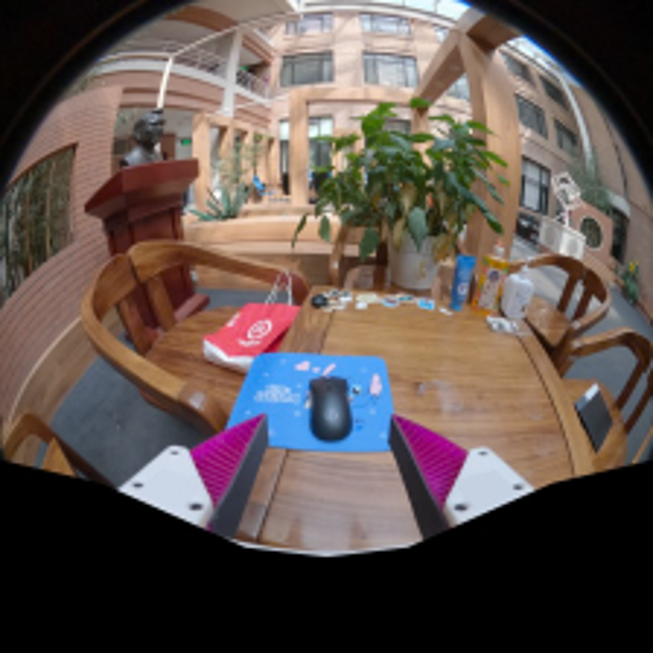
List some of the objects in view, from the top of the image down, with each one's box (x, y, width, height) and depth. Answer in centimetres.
green potted plant: [315, 102, 192, 187]; 89.5 cm
red wooden podium: [85, 160, 125, 169]; 94.0 cm
wooden chair: [82, 239, 227, 195]; 41.3 cm
orange bottle: [469, 242, 41, 73]; 56.1 cm
blue tube: [449, 254, 26, 58]; 60.1 cm
white pump bottle: [501, 265, 32, 56]; 58.4 cm
red bag: [204, 274, 96, 99]; 79.5 cm
blue mouse pad: [227, 353, 167, 99]; 42.8 cm
black computer mouse: [309, 376, 44, 64]; 34.0 cm

